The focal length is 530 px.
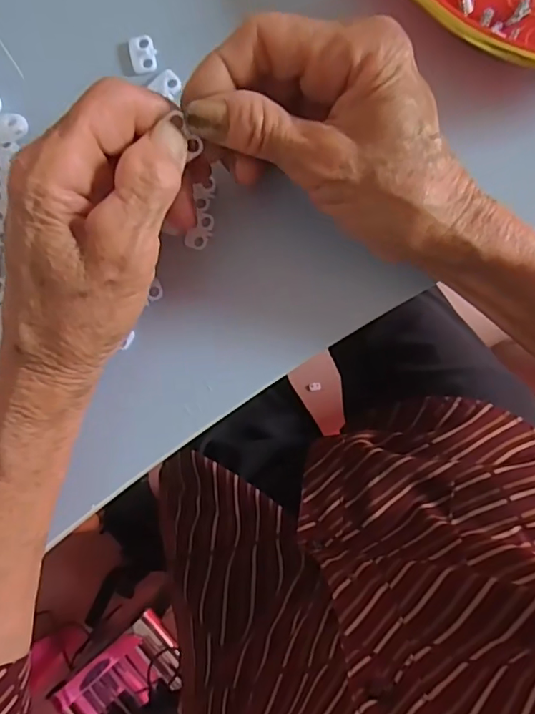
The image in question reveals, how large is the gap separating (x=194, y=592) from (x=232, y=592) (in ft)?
0.115

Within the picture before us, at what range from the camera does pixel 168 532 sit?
461 mm

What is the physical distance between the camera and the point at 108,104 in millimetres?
191

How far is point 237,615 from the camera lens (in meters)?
0.378

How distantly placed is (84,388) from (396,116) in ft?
0.515

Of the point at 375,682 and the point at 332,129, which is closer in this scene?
the point at 332,129

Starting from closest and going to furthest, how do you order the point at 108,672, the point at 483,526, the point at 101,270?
the point at 101,270
the point at 483,526
the point at 108,672

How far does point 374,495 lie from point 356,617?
0.118m

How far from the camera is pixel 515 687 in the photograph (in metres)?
0.214

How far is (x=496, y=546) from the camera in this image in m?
0.344

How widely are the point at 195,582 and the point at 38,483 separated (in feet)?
0.727

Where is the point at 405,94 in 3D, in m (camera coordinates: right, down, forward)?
(0.049, -0.093, 0.190)

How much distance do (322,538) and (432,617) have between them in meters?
0.124

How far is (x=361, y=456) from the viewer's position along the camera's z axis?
41.0 cm

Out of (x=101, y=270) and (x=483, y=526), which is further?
(x=483, y=526)

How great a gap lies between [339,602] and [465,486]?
0.139 m

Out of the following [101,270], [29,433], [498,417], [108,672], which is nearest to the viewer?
[101,270]

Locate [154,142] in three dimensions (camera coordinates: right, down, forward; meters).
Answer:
(-0.041, -0.079, 0.197)

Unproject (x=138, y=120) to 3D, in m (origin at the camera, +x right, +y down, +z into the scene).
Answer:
(-0.048, -0.088, 0.200)

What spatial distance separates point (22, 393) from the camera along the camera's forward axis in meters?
0.202

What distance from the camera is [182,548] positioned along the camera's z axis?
17.23 inches

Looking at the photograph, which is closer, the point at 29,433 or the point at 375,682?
the point at 29,433

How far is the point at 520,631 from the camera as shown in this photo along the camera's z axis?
260 millimetres
